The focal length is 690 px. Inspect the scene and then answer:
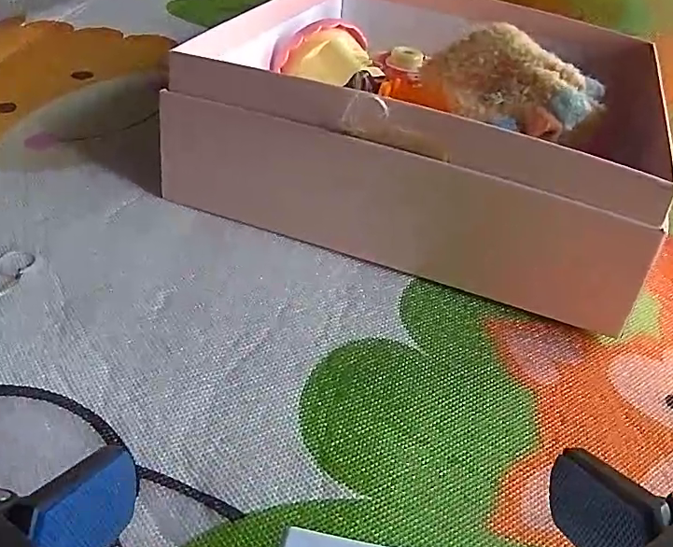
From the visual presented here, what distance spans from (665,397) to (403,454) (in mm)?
103

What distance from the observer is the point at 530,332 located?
0.248 meters

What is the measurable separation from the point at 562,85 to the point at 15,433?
0.823ft

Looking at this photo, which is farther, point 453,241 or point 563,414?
point 453,241

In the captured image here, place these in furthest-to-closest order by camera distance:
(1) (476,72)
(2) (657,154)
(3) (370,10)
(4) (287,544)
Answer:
1. (3) (370,10)
2. (1) (476,72)
3. (2) (657,154)
4. (4) (287,544)

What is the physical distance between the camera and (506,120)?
0.283m

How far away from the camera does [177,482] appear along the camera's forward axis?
181 millimetres

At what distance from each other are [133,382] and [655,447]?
17.0 centimetres

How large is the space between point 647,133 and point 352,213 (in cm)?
13.4

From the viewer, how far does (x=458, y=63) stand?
32.0 centimetres

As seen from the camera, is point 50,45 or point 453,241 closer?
point 453,241

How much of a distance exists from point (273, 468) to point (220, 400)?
2.9 cm

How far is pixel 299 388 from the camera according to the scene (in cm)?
21.6

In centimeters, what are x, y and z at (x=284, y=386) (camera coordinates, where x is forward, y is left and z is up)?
(21.5, 1.6, -3.5)

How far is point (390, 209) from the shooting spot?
0.827 ft

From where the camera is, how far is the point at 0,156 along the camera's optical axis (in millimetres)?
310

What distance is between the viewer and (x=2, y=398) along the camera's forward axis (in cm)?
19.5

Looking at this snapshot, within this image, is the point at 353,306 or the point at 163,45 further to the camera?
the point at 163,45

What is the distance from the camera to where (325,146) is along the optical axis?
0.247m

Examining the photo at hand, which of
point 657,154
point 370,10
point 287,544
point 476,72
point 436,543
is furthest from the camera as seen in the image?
point 370,10

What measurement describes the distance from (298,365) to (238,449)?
4.0 centimetres

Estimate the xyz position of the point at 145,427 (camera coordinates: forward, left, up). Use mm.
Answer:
(195, 56, -45)

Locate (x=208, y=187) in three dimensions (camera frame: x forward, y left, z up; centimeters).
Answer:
(27.8, 5.2, 3.5)
